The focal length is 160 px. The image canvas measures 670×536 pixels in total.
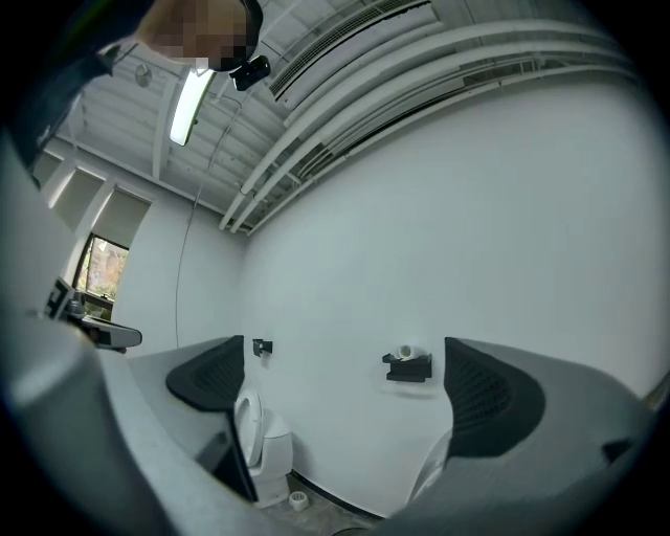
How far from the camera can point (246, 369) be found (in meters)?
1.322

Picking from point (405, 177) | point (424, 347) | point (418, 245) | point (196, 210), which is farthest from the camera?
point (196, 210)

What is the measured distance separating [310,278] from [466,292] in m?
0.876

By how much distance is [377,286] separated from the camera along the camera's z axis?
2.396ft

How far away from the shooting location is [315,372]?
80.0cm

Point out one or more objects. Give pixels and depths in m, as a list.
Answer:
- holder [407,367]: 0.493 m

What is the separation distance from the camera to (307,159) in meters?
1.311

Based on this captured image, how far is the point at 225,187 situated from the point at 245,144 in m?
0.758

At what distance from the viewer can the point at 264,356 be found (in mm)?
1176

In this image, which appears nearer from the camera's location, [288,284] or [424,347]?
[424,347]

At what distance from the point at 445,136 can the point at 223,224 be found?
259.9 cm

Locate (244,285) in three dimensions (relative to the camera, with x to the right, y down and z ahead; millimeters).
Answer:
(-1206, 264, 1915)

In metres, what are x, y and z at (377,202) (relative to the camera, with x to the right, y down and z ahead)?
(0.248, -0.372, 0.882)

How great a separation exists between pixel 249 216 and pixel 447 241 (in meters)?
2.586

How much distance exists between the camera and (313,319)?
932mm

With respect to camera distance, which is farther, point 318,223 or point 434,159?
point 318,223

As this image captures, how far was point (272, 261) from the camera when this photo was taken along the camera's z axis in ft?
5.040

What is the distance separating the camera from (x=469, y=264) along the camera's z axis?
1.622 ft
